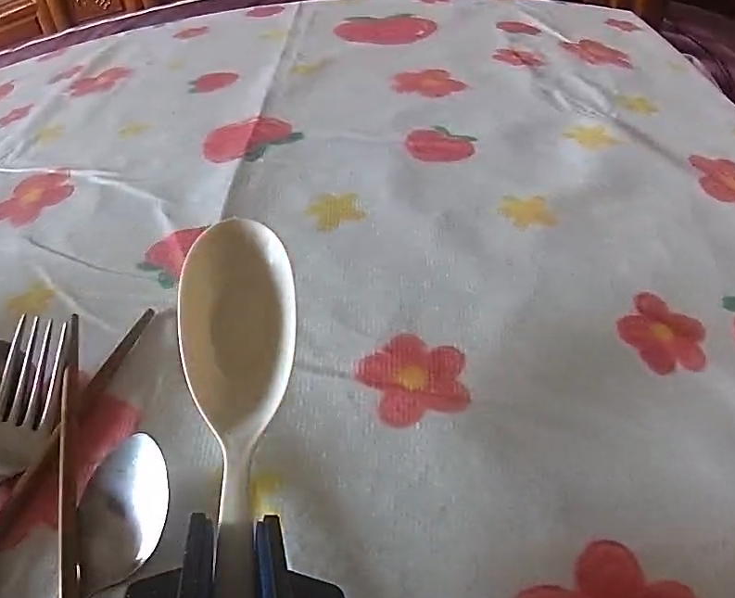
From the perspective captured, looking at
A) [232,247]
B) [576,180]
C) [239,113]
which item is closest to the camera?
[232,247]

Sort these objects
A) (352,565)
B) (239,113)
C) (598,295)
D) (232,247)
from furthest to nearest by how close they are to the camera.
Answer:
(239,113), (598,295), (232,247), (352,565)

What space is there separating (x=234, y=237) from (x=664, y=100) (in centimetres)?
30.9

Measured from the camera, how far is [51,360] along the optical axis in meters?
0.17

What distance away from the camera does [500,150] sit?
0.889ft

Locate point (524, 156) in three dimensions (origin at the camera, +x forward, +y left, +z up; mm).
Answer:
(267, -78, 70)

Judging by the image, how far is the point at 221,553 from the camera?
108mm

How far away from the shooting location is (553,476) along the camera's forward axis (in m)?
0.15

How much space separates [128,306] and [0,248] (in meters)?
0.10

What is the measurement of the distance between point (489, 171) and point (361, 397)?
13.8 centimetres

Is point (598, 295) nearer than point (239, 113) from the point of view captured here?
Yes

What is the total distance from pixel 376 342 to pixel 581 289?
0.264 ft

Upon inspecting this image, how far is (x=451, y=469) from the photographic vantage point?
6.02 inches

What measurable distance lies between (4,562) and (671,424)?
8.29 inches

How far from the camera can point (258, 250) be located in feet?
0.52

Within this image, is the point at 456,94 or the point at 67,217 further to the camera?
the point at 456,94

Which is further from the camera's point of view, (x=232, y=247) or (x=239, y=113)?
(x=239, y=113)

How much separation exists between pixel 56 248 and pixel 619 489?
0.25 m

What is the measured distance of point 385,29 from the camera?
411mm

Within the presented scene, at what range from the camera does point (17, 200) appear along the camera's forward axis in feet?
0.92

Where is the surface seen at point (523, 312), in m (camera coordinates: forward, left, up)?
(0.194, -0.054, -0.003)

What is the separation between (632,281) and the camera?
0.20m

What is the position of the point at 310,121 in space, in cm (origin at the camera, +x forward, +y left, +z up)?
(30.1, 2.7, 9.7)
